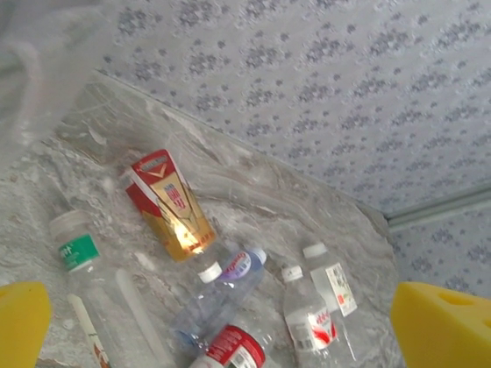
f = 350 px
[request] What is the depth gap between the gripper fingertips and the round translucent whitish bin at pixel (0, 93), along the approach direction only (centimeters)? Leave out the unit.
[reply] 7.7
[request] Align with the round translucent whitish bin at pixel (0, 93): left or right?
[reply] left
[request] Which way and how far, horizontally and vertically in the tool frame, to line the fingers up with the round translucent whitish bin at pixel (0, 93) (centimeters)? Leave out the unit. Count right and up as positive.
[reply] [-9.4, 3.9]
